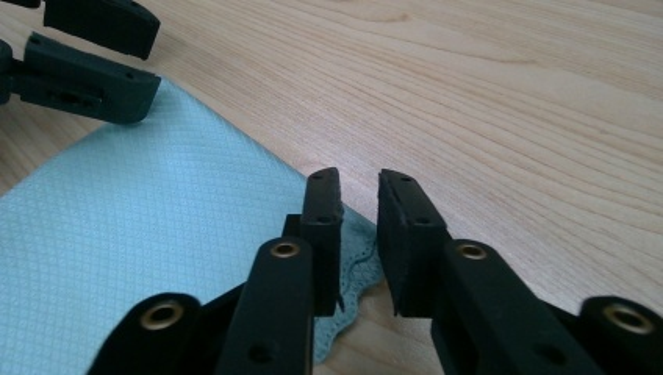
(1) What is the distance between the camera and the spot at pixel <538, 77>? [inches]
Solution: 5.8 in from the camera.
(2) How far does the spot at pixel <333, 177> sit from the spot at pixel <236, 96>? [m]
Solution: That's roughly 0.089 m.
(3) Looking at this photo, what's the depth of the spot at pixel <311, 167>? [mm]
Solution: Maybe 136 mm.
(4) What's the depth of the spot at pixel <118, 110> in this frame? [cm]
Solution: Estimated at 13.4 cm.
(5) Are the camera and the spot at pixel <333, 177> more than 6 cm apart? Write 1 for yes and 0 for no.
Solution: 1
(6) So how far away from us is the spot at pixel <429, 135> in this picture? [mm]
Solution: Estimated at 138 mm.
